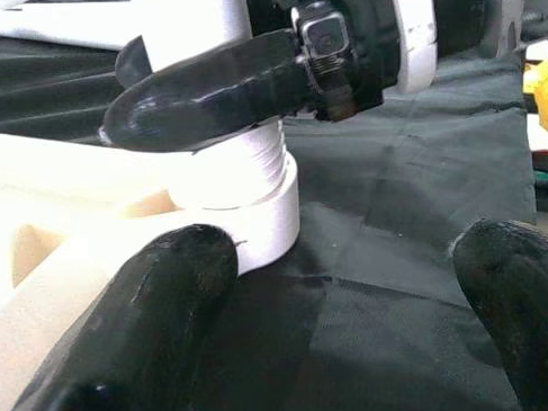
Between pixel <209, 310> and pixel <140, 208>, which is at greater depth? Of the pair pixel <209, 310> and pixel <140, 208>, the one farther out is pixel <140, 208>.
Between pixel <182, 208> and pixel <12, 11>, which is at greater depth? Of the pair pixel <182, 208> and pixel <12, 11>, the one farther out is pixel <12, 11>.
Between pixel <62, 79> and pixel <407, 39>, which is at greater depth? Of the pair pixel <62, 79> and pixel <407, 39>, the one farther out is pixel <62, 79>.
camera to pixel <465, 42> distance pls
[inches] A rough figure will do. The depth of pixel <465, 42> is 6 in.
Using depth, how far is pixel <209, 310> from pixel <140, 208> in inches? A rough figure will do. As the crow flies, pixel <209, 310> to pixel <140, 208> is 4 in.
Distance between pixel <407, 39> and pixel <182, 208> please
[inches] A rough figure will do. Taking depth into account, pixel <407, 39> and pixel <182, 208> are 4 in apart.
